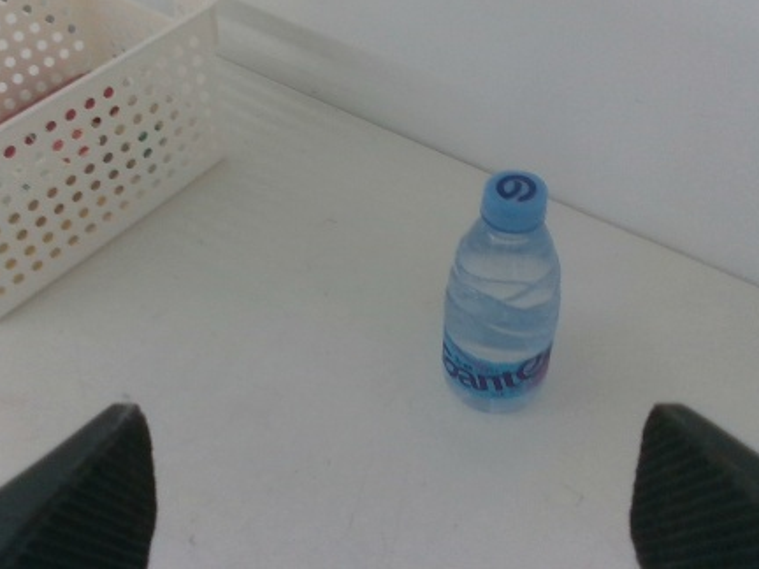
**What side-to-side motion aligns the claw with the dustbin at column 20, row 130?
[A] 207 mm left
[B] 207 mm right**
A

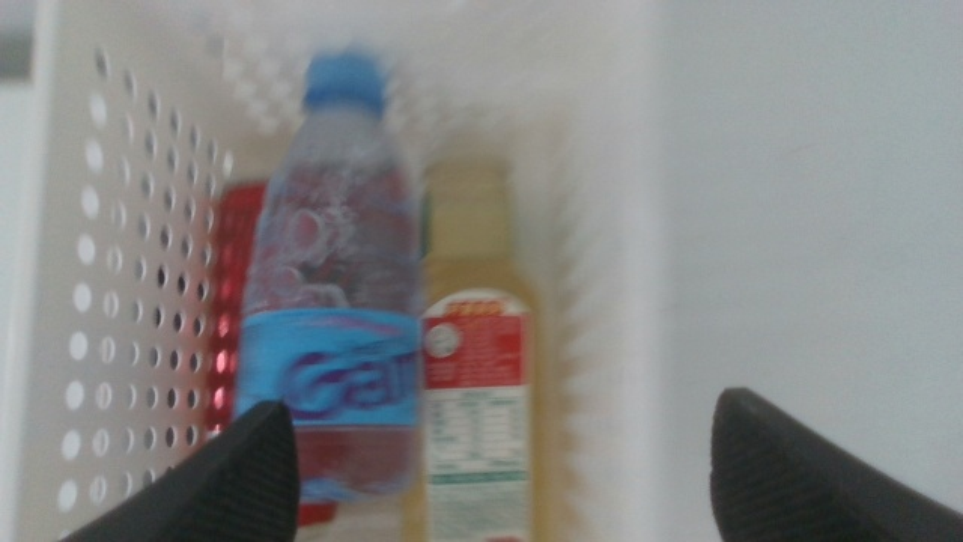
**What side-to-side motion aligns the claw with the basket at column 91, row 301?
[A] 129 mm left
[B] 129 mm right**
A

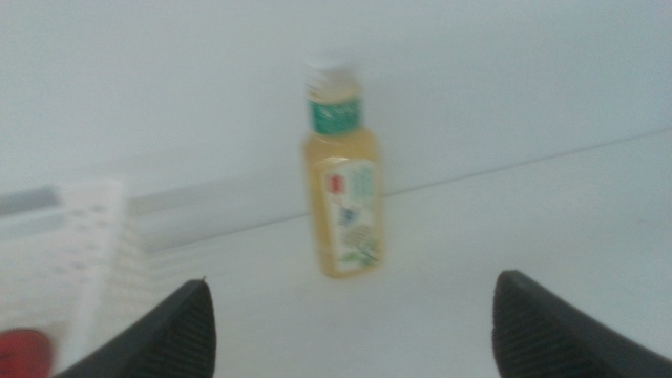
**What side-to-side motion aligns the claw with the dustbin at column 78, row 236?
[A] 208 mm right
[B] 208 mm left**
B

